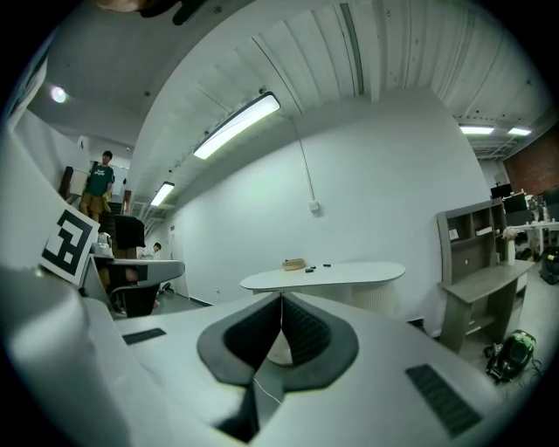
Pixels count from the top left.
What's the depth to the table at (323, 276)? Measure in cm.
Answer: 83.9 cm
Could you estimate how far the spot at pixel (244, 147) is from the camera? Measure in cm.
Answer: 182.3 cm
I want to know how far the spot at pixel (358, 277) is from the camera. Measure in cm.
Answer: 67.6 cm
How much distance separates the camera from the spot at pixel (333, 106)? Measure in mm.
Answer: 1235 mm
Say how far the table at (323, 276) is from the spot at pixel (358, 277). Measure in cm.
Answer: 23.6 cm
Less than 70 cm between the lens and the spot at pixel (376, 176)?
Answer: Nope
